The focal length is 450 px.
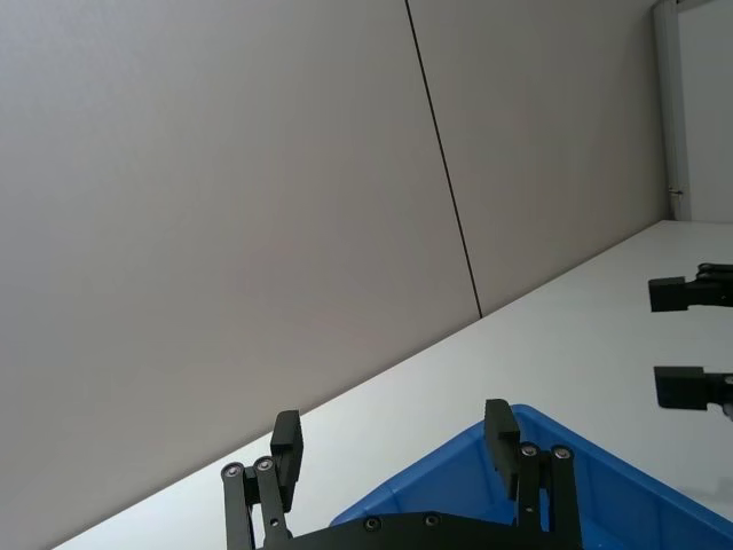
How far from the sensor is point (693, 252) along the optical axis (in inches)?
25.59

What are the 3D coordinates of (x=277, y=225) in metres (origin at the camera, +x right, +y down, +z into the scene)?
(-0.099, -0.047, 0.493)

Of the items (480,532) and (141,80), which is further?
(141,80)

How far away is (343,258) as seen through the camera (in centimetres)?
53.7

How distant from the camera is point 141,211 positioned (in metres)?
0.428

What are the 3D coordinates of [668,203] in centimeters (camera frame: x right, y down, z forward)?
(52.2, -11.3, 77.8)

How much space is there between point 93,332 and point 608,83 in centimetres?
74.7

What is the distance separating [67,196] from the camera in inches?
15.71

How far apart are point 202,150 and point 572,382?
44.6cm

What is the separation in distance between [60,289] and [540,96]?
2.033 ft

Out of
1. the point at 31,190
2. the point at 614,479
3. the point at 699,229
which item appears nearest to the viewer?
the point at 614,479

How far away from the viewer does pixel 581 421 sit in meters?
0.413

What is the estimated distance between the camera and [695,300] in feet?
0.819

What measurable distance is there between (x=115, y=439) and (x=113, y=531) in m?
0.086

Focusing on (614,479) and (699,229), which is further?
(699,229)

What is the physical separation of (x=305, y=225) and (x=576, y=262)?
1.507 feet

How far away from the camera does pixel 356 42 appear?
509mm

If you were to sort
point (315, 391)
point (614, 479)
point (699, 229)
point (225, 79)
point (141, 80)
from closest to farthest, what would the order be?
point (614, 479) → point (141, 80) → point (225, 79) → point (315, 391) → point (699, 229)

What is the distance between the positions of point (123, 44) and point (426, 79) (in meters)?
0.331

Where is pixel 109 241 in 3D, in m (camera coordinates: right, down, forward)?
(-0.241, -0.025, 0.417)

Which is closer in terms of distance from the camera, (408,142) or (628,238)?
(408,142)

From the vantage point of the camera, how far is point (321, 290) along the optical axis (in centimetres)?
52.8

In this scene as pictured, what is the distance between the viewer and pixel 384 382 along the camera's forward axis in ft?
1.839
